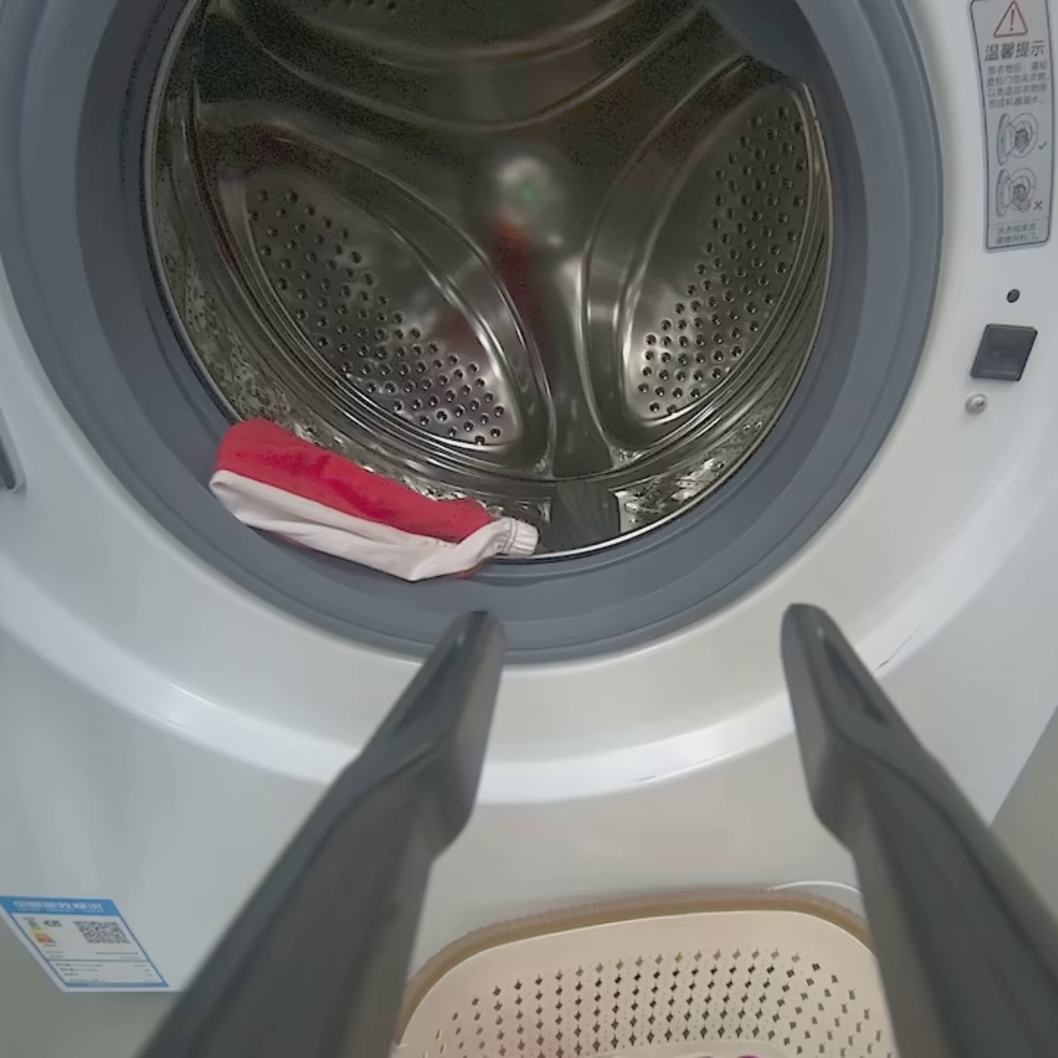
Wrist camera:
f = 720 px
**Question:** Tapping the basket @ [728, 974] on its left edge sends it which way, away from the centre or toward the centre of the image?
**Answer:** Away from the centre.

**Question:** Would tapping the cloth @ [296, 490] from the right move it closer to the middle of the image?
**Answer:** No.

